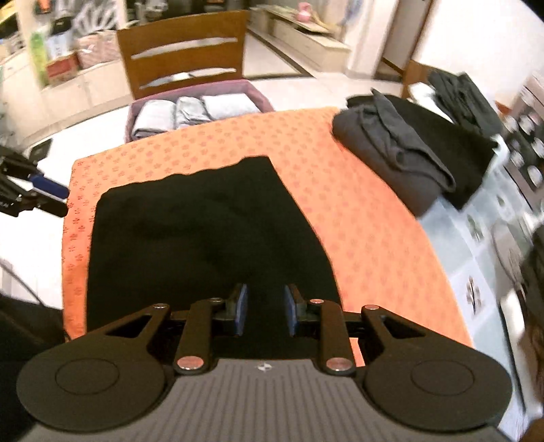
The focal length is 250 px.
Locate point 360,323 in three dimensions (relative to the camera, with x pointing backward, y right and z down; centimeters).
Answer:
(-8.3, 3.4, 3.5)

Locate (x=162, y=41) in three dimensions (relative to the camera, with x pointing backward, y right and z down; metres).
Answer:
(-0.577, -0.323, -0.581)

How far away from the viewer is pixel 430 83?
43.8cm

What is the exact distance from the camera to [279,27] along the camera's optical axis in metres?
2.591

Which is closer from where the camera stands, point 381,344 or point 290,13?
point 381,344

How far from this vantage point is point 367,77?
2.398 meters

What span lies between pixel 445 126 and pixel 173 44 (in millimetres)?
792

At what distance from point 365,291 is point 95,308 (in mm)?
325

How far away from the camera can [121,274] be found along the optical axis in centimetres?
25.3

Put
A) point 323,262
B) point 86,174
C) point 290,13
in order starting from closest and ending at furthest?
1. point 323,262
2. point 86,174
3. point 290,13

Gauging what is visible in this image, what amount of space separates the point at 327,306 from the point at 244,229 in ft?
0.710

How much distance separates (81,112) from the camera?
156.1cm

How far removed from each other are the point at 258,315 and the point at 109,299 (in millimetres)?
170

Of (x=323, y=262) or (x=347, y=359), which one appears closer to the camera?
(x=347, y=359)

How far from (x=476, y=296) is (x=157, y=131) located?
0.783m

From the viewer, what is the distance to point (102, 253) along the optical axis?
26.5cm

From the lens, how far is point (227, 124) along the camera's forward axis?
0.421m

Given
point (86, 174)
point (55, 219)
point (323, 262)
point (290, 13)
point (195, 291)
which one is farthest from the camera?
point (290, 13)

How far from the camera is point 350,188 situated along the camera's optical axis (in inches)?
14.56

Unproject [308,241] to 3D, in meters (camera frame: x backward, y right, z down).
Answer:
(-0.311, 0.052, 0.016)

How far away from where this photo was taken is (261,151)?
39.1 centimetres

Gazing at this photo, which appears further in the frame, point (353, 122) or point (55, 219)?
point (55, 219)

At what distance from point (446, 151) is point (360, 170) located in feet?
0.611
